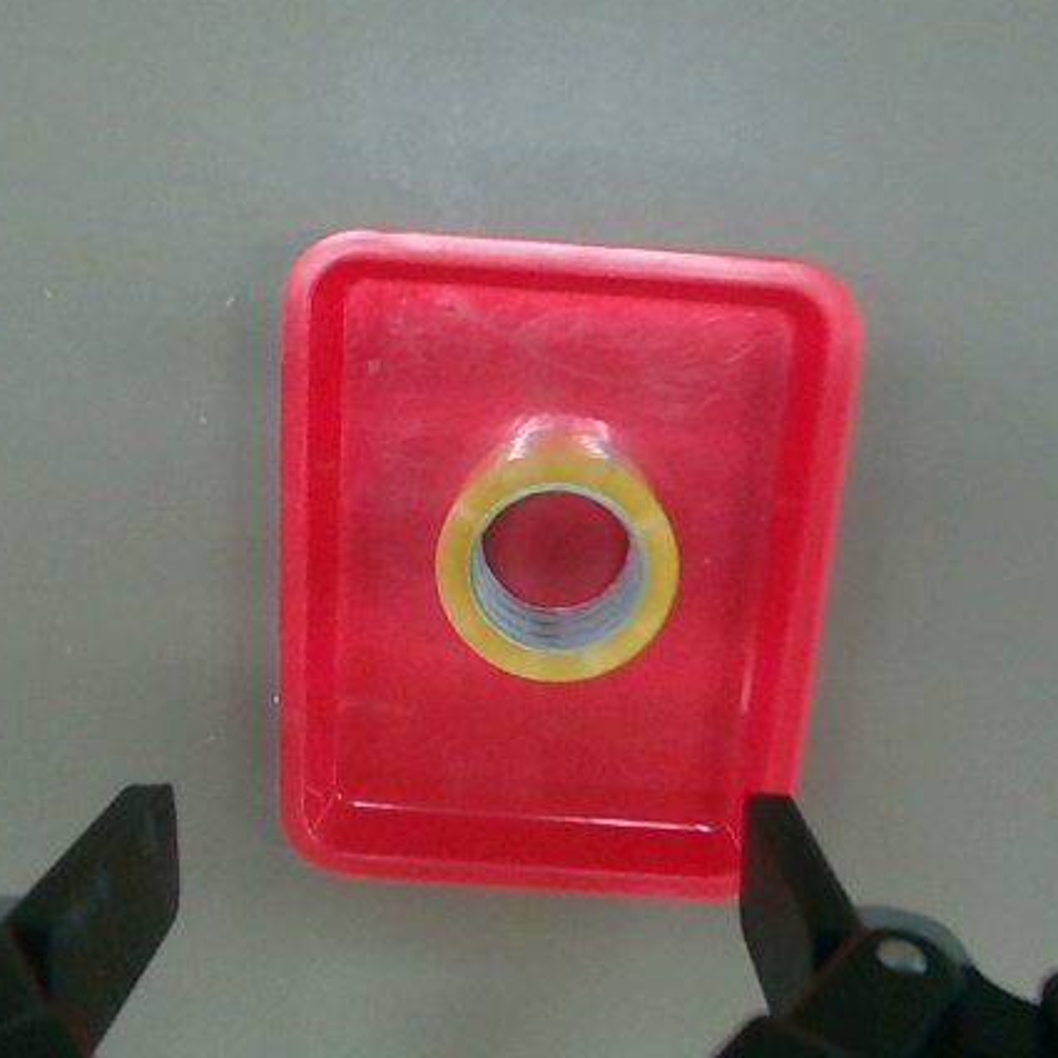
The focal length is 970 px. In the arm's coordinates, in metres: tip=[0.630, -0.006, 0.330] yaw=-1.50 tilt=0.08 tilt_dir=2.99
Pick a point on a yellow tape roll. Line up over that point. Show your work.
Yellow tape roll: at (533, 641)
Going straight down, the gripper lands at: (512, 476)
Gap right in the image ≈ 0.008 m
Gap up in the image ≈ -0.083 m
Image right, in the arm's axes = (cos(yaw), sin(yaw)) = (cos(-1.50), sin(-1.50)) = (0.071, -0.997)
Image up, in the arm's axes = (-sin(yaw), cos(yaw)) = (0.997, 0.071)
Move = gap right × image right + gap up × image up = 0.008 × (0.071, -0.997) + (-0.083) × (0.997, 0.071) = (-0.082, -0.014) m
Goal = tip + move = (0.630, -0.006) + (-0.082, -0.014) = (0.548, -0.020) m
Distance to move = √((-0.082)² + (-0.014)²) = 0.083 m
Lined up before the move (within 0.02 m)? 0.083 ≥ 0.02, so no
